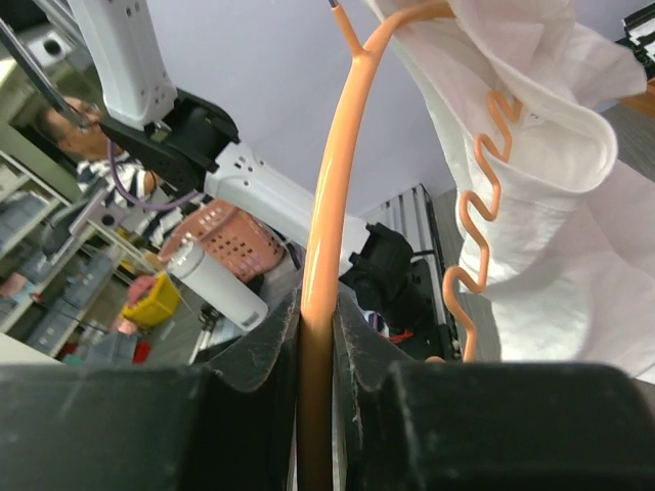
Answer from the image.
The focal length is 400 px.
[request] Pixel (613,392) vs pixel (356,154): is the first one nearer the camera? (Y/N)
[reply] Y
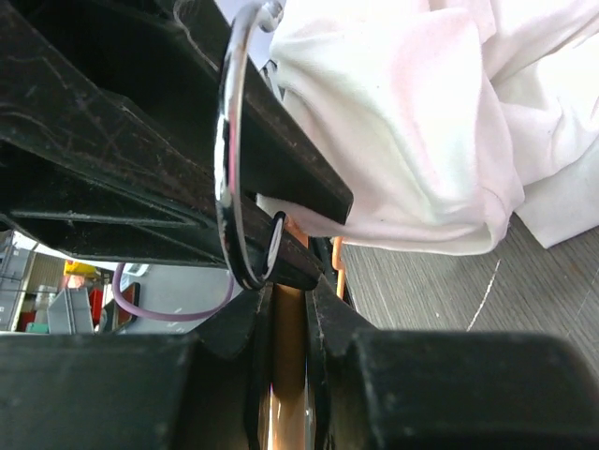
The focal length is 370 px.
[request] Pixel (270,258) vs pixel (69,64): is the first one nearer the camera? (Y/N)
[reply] N
